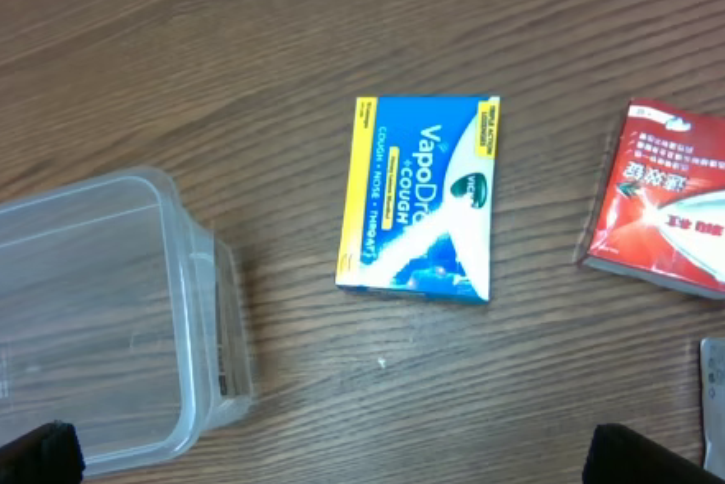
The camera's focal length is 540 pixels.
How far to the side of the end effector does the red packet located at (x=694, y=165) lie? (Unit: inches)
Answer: 7.1 in right
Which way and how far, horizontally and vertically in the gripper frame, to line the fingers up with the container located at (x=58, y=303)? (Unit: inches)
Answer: 7.2 in left / 4.1 in down
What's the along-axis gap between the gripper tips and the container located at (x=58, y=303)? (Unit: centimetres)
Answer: 24.1 cm
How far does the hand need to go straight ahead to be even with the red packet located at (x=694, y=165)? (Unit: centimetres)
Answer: 18.5 cm
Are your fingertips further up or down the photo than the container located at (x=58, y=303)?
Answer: down
